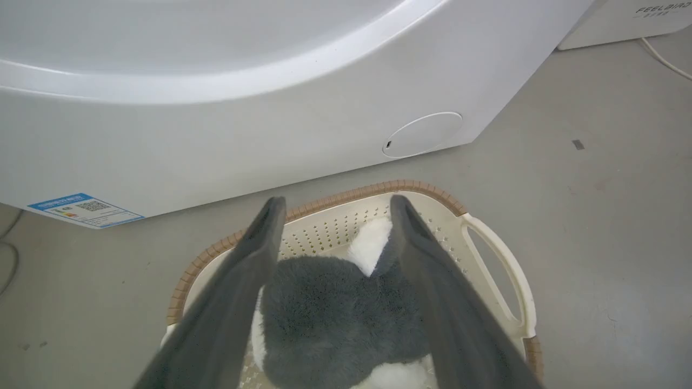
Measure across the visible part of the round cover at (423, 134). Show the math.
True size ≈ 11.6 cm
Edge pixels: (382, 150), (462, 120)
Size in pixels = sqrt((462 - 382)^2 + (150 - 120)^2) = 85 px
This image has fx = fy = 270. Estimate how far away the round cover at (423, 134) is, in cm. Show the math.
Depth = focal length * true size / size in pixels = 270 * 11.6 / 85 = 36.8 cm
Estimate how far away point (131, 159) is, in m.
0.259
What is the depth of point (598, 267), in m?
0.391
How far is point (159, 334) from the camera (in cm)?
36.0
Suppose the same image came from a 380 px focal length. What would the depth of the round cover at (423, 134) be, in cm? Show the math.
Depth = focal length * true size / size in pixels = 380 * 11.6 / 85 = 51.9 cm
